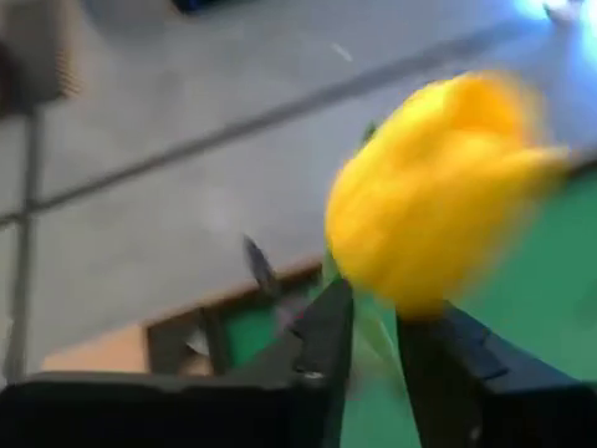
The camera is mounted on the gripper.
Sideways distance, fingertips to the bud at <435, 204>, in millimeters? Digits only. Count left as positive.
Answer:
-11
